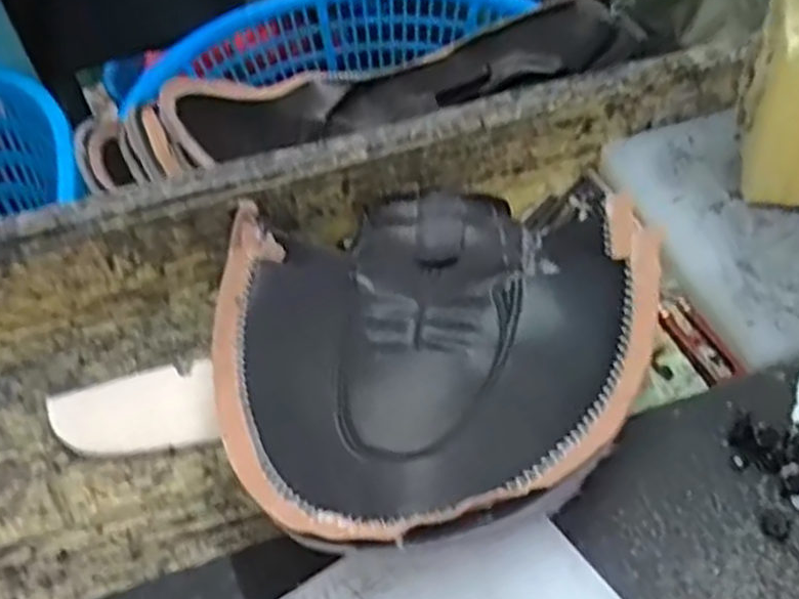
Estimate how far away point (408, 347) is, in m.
0.403
